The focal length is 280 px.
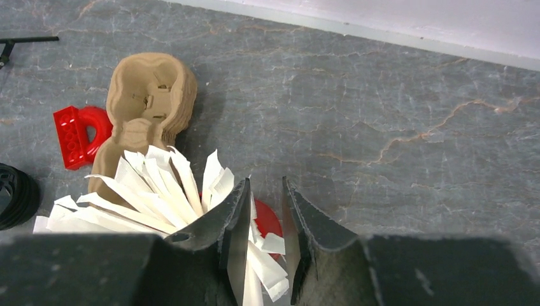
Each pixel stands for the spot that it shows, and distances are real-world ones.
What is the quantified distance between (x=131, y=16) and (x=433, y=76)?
48.5 cm

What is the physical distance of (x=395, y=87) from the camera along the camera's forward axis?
0.374m

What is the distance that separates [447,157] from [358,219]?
5.41 inches

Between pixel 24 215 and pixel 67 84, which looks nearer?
pixel 24 215

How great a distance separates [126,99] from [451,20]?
1.428 feet

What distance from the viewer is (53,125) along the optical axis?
1.471 feet

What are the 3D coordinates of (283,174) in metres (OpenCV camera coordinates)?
(0.019, 0.028, 0.373)

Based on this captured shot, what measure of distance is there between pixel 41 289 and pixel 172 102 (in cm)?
33.1

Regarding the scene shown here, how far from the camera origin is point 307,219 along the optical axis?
0.089 m

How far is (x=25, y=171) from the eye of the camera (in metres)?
0.439

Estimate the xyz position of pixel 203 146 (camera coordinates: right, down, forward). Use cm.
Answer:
(-9.5, -1.0, 40.0)

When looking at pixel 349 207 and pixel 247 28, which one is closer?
pixel 349 207

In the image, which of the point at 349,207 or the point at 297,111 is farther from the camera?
the point at 297,111

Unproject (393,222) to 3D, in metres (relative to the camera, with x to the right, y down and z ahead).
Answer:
(0.155, 0.086, 0.341)

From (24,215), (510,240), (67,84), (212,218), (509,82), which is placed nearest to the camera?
(212,218)

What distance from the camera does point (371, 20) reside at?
15.48 inches

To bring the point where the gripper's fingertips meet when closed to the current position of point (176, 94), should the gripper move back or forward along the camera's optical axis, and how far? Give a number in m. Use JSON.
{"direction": "forward", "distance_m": 0.188}

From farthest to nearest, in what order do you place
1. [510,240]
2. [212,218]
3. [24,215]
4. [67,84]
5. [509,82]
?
[67,84]
[24,215]
[509,82]
[510,240]
[212,218]

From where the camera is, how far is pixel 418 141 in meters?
0.355

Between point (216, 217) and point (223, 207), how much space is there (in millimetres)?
11

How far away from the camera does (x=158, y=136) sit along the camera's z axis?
335 millimetres

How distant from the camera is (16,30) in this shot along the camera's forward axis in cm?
50.2

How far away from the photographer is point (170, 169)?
164mm

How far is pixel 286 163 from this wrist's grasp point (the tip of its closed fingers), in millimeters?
228

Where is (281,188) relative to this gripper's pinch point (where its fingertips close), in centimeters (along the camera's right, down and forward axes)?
(1.9, 2.9, 22.1)

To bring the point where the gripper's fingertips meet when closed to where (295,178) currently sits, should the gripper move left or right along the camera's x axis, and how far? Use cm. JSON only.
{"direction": "right", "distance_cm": 3.8}

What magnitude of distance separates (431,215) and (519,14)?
0.252 m
